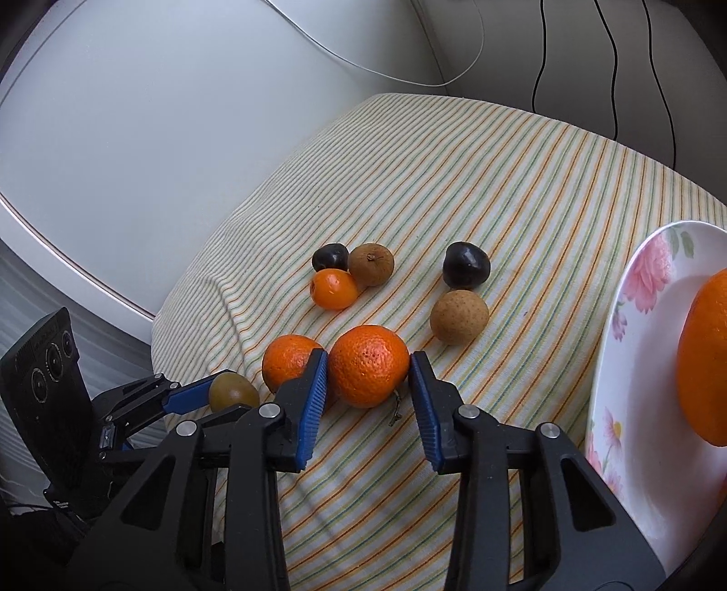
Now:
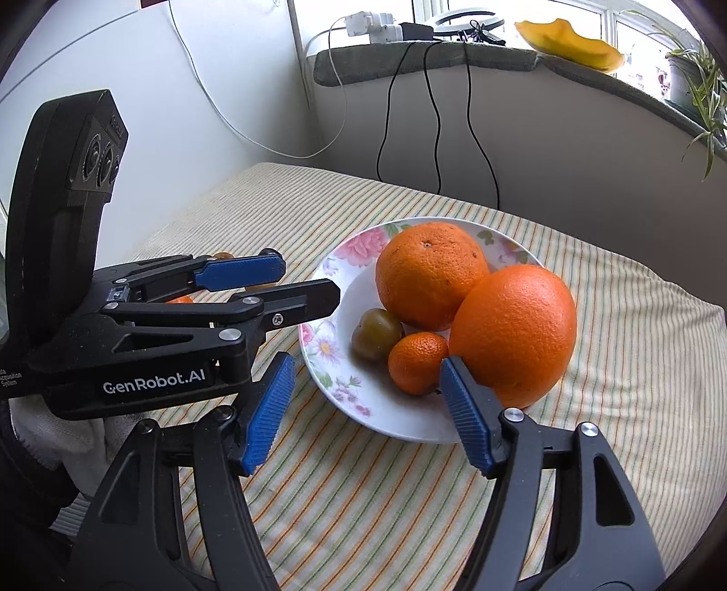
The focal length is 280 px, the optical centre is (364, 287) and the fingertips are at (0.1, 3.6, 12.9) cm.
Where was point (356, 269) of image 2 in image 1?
[643, 318]
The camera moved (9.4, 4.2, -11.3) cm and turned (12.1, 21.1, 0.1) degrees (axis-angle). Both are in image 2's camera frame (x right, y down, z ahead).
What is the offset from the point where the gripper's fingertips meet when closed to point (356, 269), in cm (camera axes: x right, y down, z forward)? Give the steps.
Match in image 1: (643, 318)
Lens distortion: too large to triangulate
Depth by eye ≈ 21.6 cm
Right of the camera = (x - centre x) · depth / focal length = (356 - 364) · 21.6 / 280 = -0.6 cm
Down from the camera = (y - centre y) · depth / focal length = (269 - 287) · 21.6 / 280 = -1.4 cm
Offset = (right, down, depth) - fingertips = (-0.6, -1.4, 21.6) - (0.1, 3.6, 12.9) = (-0.7, -5.0, 8.7) cm
If I closed now, would that point be between the fingertips? no
